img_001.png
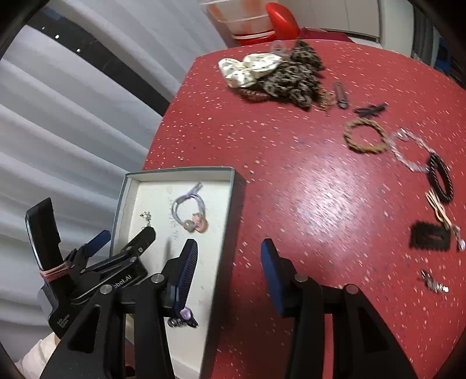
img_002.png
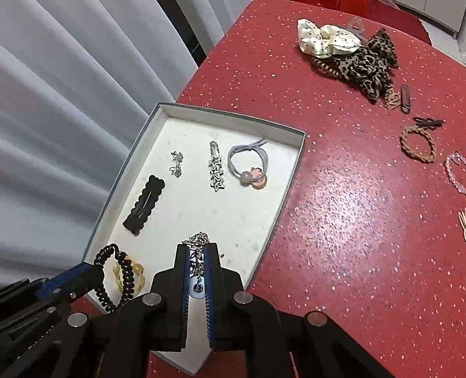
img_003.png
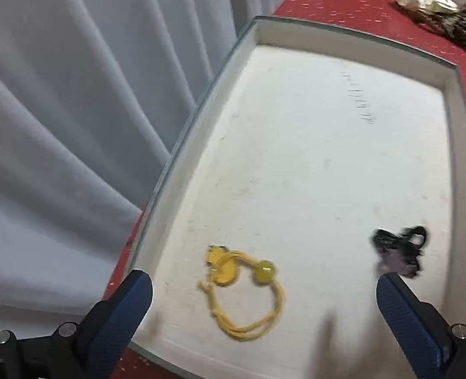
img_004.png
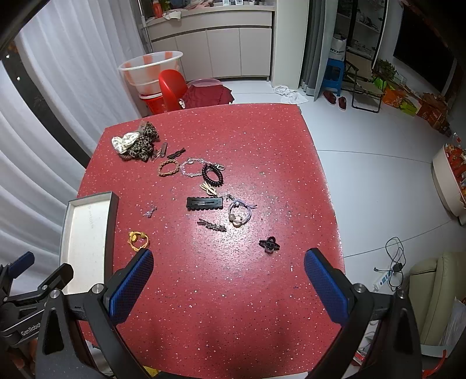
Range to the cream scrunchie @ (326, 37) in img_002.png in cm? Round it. 29cm.
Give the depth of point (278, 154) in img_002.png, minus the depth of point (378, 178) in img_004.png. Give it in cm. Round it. -71cm.
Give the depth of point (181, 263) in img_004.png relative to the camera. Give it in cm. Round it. 34cm.
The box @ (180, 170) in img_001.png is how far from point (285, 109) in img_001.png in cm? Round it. 16cm.
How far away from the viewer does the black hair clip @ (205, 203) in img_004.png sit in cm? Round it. 39cm.
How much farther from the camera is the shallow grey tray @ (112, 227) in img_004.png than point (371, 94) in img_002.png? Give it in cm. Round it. 10cm.
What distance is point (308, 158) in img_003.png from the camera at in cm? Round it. 16cm.
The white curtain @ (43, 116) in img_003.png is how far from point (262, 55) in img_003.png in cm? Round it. 25cm.
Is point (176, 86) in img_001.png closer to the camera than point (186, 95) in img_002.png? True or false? False.
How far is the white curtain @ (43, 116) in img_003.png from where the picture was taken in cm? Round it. 25cm.
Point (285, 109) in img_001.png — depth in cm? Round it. 21cm.
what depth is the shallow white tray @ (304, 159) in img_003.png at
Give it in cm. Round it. 16cm.
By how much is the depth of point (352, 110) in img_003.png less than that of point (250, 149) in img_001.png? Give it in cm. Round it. 5cm.
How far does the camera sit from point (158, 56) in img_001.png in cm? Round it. 41cm.
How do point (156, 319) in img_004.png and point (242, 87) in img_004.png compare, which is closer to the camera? Point (156, 319) in img_004.png.
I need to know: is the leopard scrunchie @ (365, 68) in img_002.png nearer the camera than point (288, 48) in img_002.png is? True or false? True.
